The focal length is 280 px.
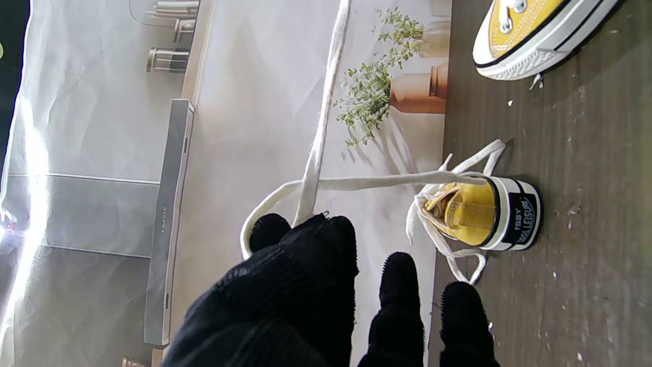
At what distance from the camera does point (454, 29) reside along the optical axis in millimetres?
510

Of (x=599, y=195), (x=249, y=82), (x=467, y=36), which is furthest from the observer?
(x=249, y=82)

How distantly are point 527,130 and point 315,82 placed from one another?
0.436 m

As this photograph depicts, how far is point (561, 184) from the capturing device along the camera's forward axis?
17.9cm

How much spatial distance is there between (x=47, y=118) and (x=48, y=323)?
48.4cm

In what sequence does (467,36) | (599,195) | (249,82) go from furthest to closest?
(249,82)
(467,36)
(599,195)

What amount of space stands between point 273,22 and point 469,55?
40.8 cm

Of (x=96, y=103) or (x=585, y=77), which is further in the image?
(x=96, y=103)

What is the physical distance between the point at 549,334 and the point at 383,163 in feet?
1.298

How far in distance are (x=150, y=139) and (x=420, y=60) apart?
59.7 centimetres

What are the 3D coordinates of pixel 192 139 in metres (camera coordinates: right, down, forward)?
(-0.267, -0.126, 0.601)

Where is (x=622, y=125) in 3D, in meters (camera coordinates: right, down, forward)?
(0.157, -0.038, 0.140)

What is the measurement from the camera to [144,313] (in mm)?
577

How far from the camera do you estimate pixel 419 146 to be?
1.736 feet

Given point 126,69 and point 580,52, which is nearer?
point 580,52

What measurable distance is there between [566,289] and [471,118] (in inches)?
9.91

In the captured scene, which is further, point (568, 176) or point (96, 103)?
point (96, 103)

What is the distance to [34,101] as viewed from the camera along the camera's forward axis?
26.75 inches

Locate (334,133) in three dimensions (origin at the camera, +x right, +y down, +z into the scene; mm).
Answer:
(38, -131, 564)

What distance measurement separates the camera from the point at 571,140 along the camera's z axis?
0.174 meters

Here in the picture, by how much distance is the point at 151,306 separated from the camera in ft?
1.872

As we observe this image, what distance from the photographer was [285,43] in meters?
0.591

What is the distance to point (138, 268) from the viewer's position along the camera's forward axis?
59.2 centimetres
